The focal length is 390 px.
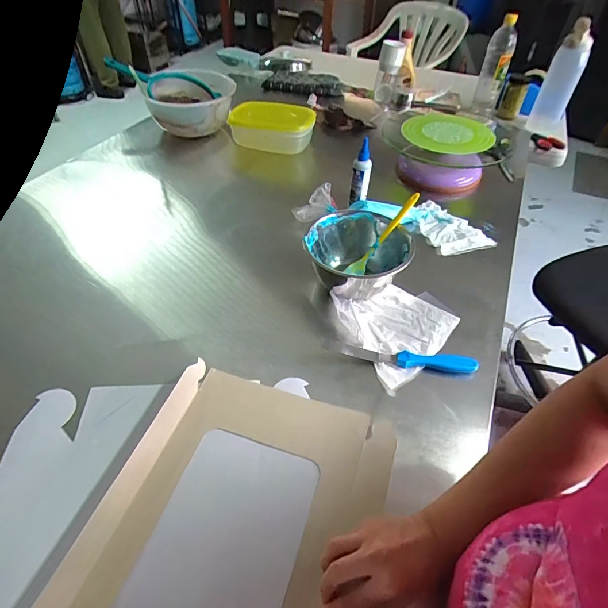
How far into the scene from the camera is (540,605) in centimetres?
23.1

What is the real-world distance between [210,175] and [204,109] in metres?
0.18

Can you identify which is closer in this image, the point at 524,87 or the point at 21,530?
the point at 21,530

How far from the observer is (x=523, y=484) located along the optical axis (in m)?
0.34

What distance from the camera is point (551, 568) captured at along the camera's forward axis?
24.3cm

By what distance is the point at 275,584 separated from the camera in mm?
413

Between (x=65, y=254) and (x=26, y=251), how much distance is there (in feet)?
0.18

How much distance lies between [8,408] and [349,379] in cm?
55.5

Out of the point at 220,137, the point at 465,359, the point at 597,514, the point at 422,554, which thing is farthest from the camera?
the point at 220,137

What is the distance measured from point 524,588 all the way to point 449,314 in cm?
42.3

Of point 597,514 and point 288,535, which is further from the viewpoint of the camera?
point 288,535

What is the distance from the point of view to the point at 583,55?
0.93 meters

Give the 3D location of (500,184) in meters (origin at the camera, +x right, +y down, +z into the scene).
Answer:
(0.451, -0.274, 0.894)

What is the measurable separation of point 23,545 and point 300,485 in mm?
300

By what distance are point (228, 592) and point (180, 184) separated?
3.190 ft

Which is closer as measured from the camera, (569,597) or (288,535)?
(569,597)

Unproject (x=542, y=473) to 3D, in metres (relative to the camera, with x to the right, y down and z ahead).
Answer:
(0.207, 0.147, 0.337)

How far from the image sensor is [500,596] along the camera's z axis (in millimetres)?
261

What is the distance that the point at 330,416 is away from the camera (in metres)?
0.50

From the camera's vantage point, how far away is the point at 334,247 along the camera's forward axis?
708 mm

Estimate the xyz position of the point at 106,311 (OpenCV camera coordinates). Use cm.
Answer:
(-34.8, 1.4, 68.6)

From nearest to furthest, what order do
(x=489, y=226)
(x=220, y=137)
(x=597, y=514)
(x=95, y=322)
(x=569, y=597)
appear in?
1. (x=597, y=514)
2. (x=569, y=597)
3. (x=95, y=322)
4. (x=489, y=226)
5. (x=220, y=137)

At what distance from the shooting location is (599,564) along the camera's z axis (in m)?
0.18
